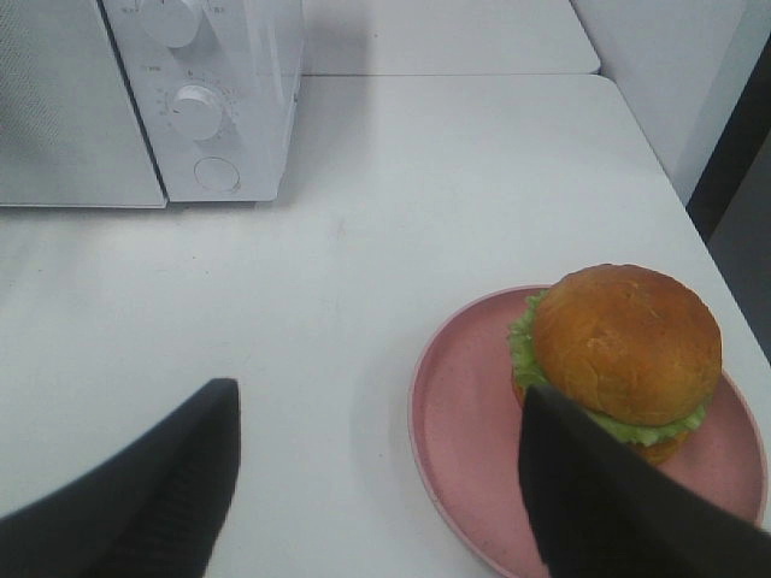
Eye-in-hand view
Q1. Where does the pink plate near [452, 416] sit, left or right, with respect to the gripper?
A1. Right

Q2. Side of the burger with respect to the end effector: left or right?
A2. Right

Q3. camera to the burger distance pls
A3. 0.301 m

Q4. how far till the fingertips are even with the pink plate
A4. 0.205 m

